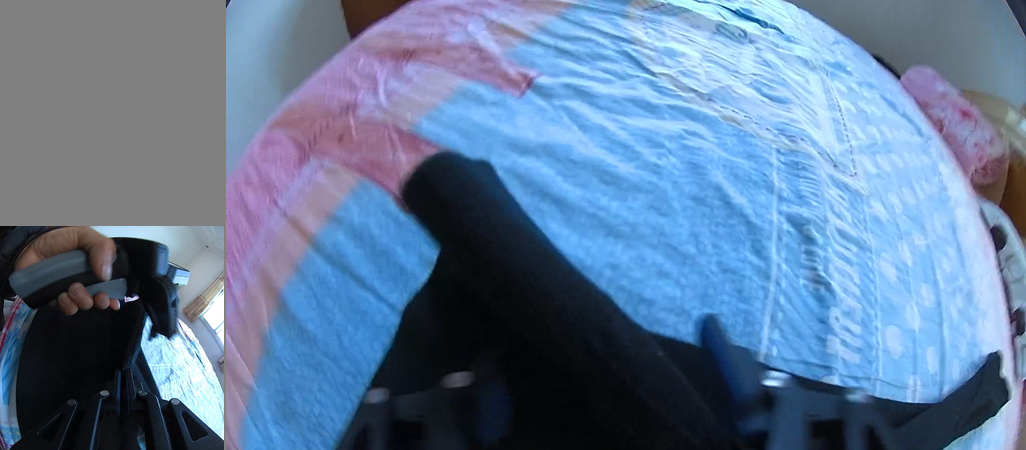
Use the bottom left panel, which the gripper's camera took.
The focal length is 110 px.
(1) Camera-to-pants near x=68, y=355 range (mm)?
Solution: 122 mm
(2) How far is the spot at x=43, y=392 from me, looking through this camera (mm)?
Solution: 84 mm
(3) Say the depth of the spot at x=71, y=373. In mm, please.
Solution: 112 mm
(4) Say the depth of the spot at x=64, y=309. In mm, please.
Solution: 88 mm
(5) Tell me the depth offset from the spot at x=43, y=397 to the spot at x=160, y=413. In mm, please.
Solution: -35 mm
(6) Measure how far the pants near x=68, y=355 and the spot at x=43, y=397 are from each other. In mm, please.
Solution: 60 mm
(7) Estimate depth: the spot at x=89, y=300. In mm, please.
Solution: 93 mm
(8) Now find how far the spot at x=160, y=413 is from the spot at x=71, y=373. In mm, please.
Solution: 101 mm
